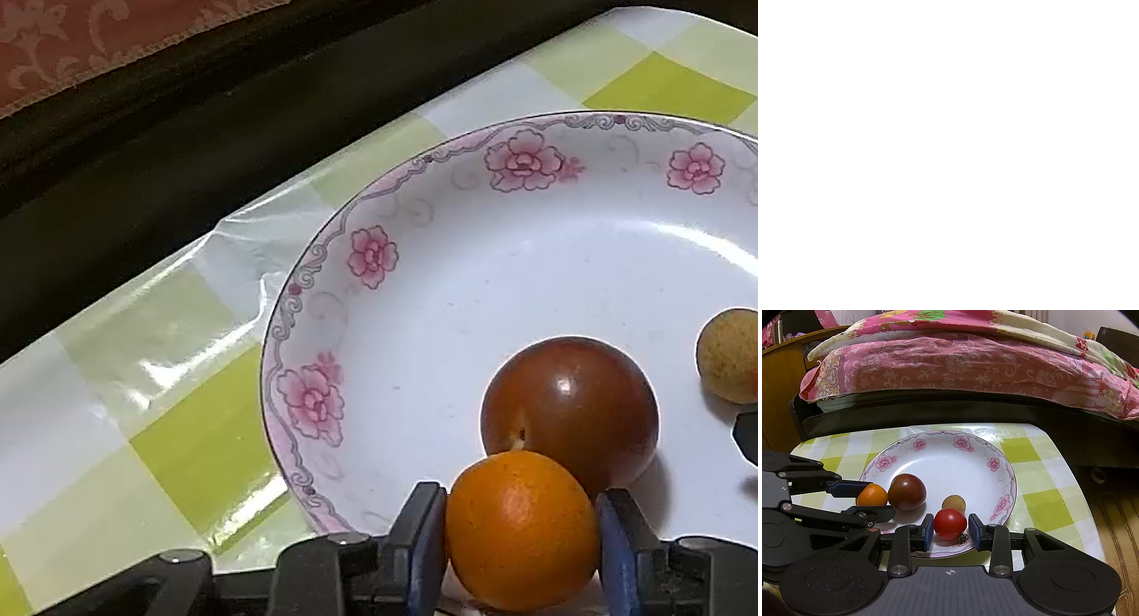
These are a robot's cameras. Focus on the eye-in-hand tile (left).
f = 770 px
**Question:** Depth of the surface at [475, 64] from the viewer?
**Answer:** 12.7 in

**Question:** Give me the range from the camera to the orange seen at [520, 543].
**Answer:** 5.1 in

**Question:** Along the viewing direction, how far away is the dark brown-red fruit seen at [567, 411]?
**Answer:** 6.3 in

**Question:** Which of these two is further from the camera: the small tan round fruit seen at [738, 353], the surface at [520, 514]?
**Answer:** the small tan round fruit seen at [738, 353]

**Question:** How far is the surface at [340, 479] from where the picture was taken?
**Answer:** 7.2 in

